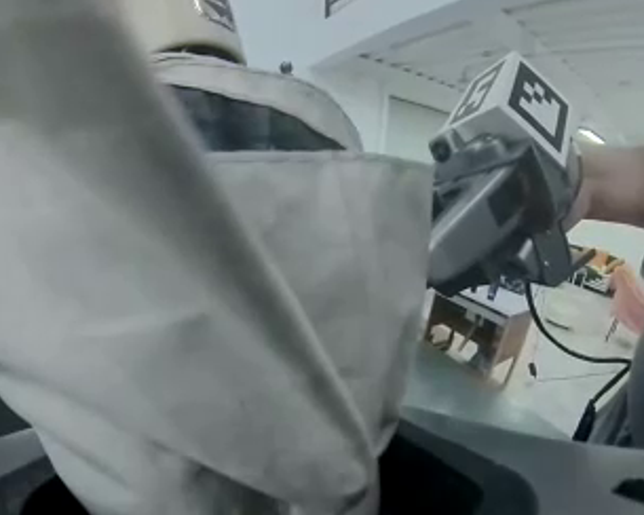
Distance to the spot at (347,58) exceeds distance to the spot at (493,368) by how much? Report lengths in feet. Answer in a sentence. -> Along the optical axis, the spot at (347,58) is offset behind the spot at (493,368) by 4.1 feet.
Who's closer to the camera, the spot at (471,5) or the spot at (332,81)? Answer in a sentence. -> Checking the spot at (471,5) against the spot at (332,81), the one with less depth is the spot at (471,5).
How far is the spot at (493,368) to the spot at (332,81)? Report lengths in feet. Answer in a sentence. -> In the real scene, the spot at (493,368) and the spot at (332,81) are separated by 10.6 feet, point to point.
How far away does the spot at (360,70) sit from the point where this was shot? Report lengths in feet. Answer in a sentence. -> From the viewpoint of this photo, the spot at (360,70) is 11.5 feet away.
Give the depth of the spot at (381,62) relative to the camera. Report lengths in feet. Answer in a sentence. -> The camera is separated from the spot at (381,62) by 11.5 feet.
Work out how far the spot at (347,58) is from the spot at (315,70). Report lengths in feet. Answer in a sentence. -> The Euclidean distance from the spot at (347,58) to the spot at (315,70) measures 1.2 feet.
